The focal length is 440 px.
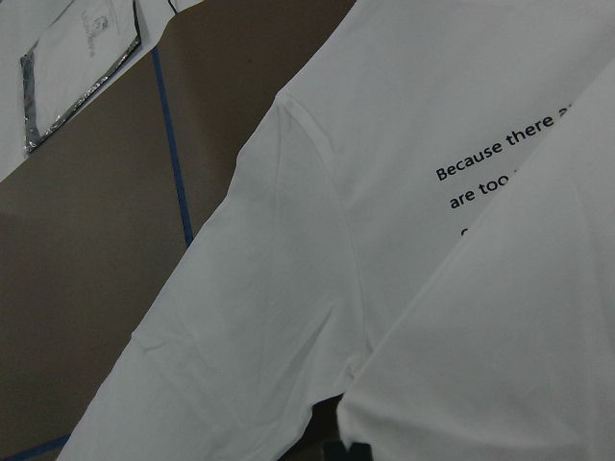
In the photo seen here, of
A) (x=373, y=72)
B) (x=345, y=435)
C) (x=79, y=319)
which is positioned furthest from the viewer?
(x=79, y=319)

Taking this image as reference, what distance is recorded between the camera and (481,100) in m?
0.311

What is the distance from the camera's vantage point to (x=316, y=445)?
32.4 centimetres

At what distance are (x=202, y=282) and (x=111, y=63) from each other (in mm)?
550

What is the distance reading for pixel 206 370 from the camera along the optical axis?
15.49 inches

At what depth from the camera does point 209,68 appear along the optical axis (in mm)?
474

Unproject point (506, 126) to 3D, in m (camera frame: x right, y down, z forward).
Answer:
(0.133, -0.069, 0.299)

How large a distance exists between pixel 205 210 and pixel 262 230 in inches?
3.04

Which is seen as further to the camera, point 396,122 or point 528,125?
point 396,122

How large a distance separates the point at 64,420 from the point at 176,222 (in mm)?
256

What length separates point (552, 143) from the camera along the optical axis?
0.247 metres

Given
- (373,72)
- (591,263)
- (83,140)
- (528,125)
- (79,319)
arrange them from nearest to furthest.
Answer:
(591,263) → (528,125) → (373,72) → (79,319) → (83,140)

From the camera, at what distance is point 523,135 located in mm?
292

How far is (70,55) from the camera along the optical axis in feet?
2.846

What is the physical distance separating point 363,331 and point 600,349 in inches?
5.75

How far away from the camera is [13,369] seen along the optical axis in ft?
1.843

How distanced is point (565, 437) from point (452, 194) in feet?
0.520

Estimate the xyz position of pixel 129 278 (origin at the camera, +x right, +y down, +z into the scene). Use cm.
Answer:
(-19.2, 5.2, 47.6)

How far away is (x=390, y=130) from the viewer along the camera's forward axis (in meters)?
0.345

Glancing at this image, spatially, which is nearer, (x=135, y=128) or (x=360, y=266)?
(x=360, y=266)

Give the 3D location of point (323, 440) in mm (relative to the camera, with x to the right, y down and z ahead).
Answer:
(11, 153, 321)

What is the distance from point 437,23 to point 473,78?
0.192ft

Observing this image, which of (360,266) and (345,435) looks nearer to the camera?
(345,435)
